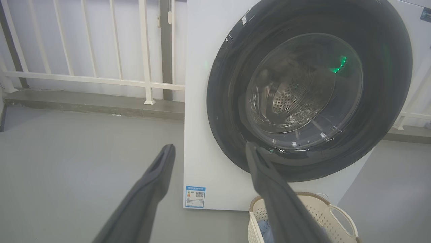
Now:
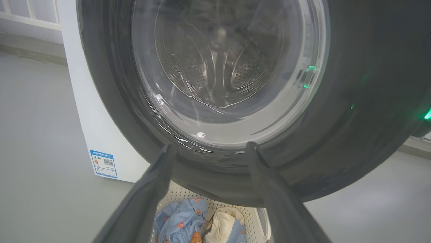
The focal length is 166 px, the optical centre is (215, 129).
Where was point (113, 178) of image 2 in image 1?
[199, 208]
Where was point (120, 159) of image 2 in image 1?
[210, 189]
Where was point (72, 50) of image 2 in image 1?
[191, 110]
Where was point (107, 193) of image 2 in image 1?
[198, 223]
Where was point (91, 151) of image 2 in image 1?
[186, 187]
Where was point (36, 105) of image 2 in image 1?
[98, 153]
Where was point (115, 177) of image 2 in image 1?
[202, 206]
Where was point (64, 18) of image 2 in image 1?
[189, 88]
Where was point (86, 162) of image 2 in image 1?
[167, 198]
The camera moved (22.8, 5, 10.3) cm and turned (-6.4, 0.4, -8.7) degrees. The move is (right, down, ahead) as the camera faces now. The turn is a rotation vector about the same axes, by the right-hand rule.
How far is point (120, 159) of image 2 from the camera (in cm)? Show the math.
Same point in image 1: (210, 189)
Lens distortion: small
Corrected for the turn = (210, 189) rotated by (6.4, -0.4, 8.7) degrees = (202, 167)
Disparity in x = 202 − 120 = 82 px
Pixels from centre = 202 − 215 = -13 px
Depth = (focal length × move right − pixels from centre × move ahead) ÷ disparity = (166 × 22.8 − (-13) × 10.3) ÷ 82 = (3784.8 − (-133.9)) ÷ 82 = 3918.7 ÷ 82 = 47.8 cm
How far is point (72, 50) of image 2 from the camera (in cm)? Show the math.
Same point in image 1: (191, 110)
Lens distortion: too large to triangulate
Depth by eye ≈ 31.1 cm
